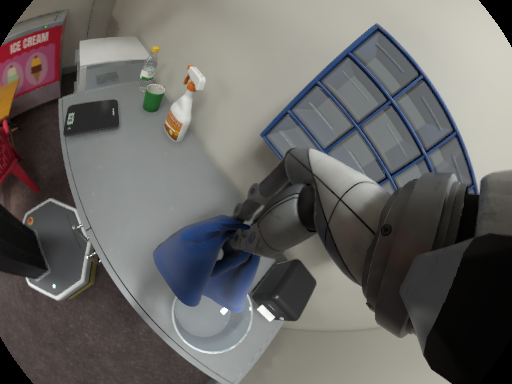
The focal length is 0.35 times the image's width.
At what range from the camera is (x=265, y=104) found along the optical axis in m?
0.460

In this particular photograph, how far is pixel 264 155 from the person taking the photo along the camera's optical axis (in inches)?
21.07

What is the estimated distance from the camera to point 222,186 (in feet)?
2.077

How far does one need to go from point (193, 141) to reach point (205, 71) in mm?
277

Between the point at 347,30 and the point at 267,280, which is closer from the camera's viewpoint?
the point at 347,30

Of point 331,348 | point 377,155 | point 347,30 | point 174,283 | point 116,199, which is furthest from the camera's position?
point 331,348

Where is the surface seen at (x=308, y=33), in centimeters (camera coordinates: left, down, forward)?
(-13.1, -39.4, 30.2)

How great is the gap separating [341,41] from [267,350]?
151.8cm

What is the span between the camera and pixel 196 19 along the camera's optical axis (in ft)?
1.397

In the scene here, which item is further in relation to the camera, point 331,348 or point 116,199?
point 331,348

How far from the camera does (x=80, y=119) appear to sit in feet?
1.173

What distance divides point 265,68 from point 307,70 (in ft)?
0.401

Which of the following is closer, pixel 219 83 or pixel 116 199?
pixel 116 199

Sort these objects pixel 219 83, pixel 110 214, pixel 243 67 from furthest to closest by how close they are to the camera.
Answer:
pixel 219 83 > pixel 243 67 > pixel 110 214

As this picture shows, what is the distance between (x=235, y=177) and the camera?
2.112 ft

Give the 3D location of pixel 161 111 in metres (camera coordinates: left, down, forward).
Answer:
(0.396, -0.338, 0.618)

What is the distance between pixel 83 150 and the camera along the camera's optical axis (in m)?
0.357

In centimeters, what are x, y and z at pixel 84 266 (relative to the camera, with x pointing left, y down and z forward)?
(87.1, 37.8, 53.9)

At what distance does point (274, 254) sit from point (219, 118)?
56.5cm

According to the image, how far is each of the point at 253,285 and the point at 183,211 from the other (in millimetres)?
319

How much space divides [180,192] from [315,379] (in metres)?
1.022

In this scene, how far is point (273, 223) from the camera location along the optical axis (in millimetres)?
95

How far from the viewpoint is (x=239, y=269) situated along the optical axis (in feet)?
0.670
